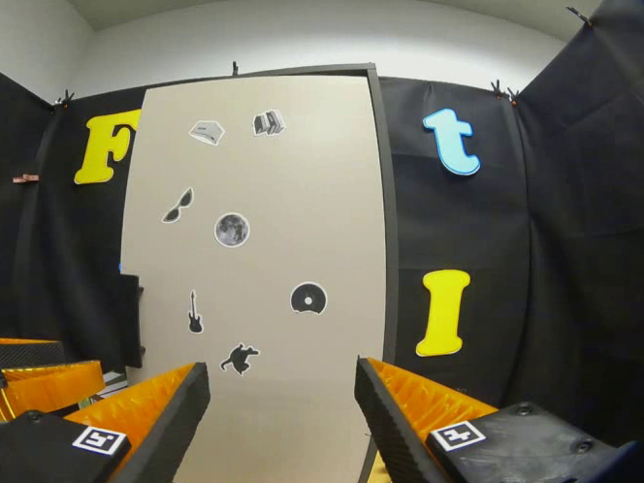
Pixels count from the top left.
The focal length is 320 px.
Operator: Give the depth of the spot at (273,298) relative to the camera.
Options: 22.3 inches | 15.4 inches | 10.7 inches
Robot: 15.4 inches
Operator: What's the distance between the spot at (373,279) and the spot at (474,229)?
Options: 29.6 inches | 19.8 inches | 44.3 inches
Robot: 29.6 inches
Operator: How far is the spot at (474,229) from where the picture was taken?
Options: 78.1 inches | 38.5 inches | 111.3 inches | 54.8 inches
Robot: 38.5 inches
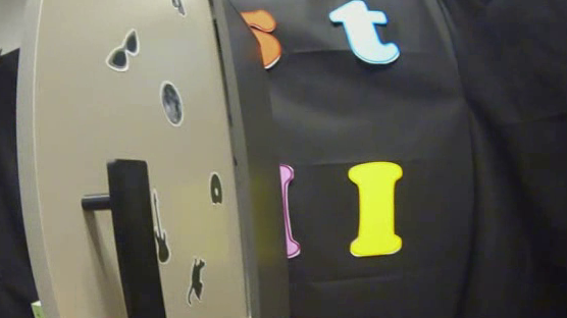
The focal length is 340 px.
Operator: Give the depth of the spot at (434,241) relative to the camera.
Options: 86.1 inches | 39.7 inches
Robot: 39.7 inches
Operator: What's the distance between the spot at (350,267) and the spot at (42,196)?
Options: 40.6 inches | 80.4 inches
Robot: 40.6 inches
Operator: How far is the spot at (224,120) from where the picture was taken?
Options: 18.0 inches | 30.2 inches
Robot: 18.0 inches
